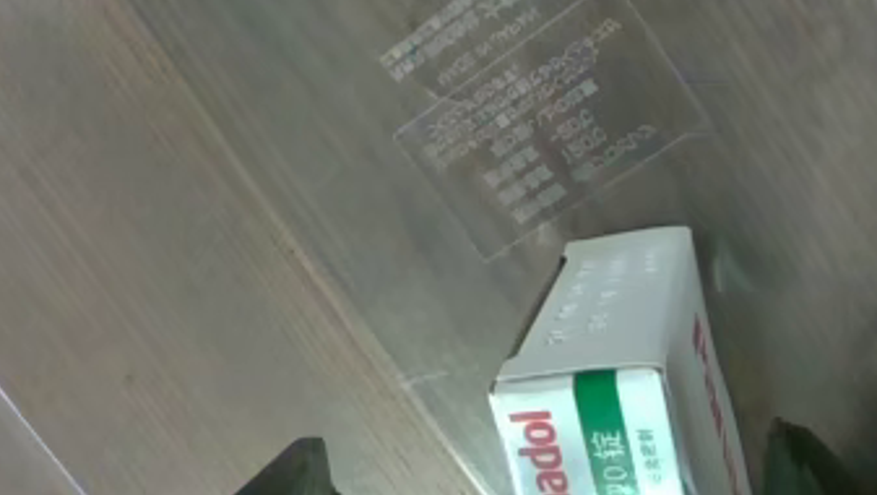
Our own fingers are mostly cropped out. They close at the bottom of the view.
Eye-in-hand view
Q: In which direction and by how much should the end effector translate sideways to align with the white Panadol box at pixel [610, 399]? Report lengths in cm. Roughly is fine. Leave out the unit. Count left as positive.
A: -1
Q: Tell me whether the jaws would still fall short of the white Panadol box once pushed 2 cm along their axis.
A: No.
